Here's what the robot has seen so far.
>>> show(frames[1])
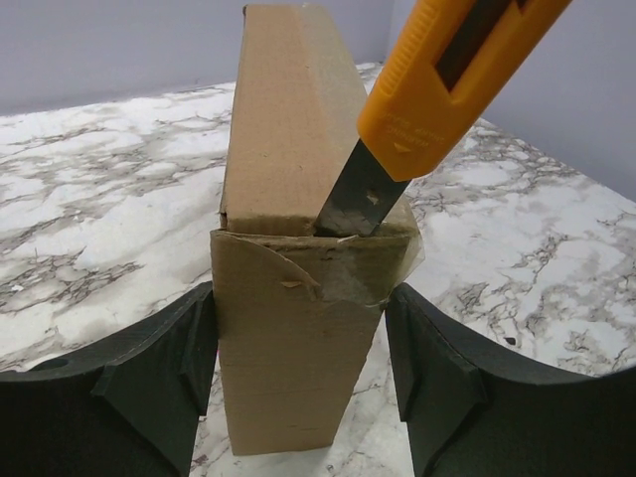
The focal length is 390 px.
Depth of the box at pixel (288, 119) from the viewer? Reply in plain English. Close to 6.2 inches.
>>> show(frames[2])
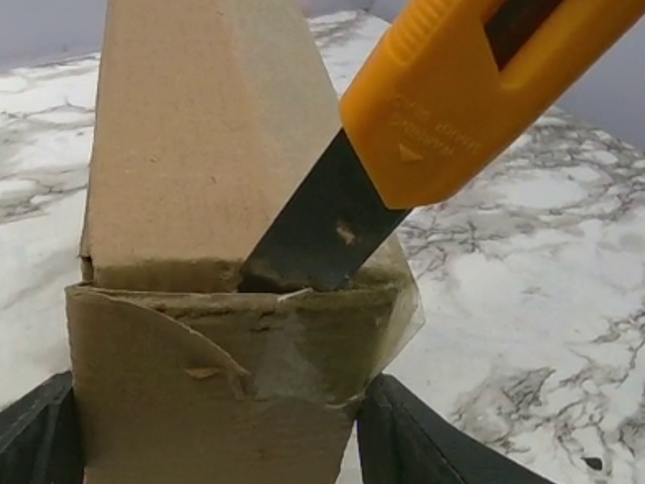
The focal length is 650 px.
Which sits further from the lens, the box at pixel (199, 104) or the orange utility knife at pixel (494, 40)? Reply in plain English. I'd go with the box.
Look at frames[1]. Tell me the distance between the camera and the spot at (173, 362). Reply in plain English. 3.8 inches, roughly.
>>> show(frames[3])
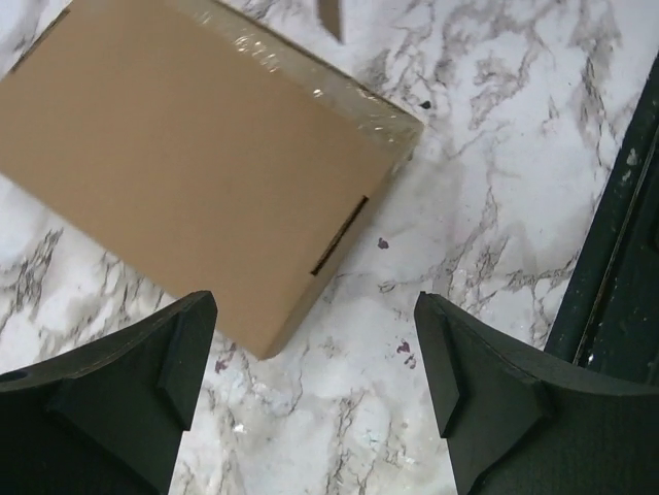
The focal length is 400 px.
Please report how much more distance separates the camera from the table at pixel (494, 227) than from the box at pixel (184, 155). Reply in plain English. Looks like 2.0 inches.
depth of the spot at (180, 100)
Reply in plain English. Somewhere near 10.6 inches.
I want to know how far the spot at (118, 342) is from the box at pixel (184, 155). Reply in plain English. Roughly 7.6 inches.
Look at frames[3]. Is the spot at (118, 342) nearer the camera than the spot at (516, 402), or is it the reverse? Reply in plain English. Going with the spot at (516, 402).
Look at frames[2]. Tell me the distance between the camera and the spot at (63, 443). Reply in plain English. It's roughly 4.5 inches from the lens.
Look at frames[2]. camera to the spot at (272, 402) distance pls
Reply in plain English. 5.2 inches.
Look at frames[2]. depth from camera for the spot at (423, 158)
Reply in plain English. Approximately 3.6 inches.
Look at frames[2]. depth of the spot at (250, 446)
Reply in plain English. Somewhere near 5.5 inches.
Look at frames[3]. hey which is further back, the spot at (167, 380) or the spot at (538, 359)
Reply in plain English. My answer is the spot at (167, 380).
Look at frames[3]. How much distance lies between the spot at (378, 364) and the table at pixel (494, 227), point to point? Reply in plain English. Somewhere around 5.4 inches.
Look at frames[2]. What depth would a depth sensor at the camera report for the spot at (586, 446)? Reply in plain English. 12.9 inches or so.
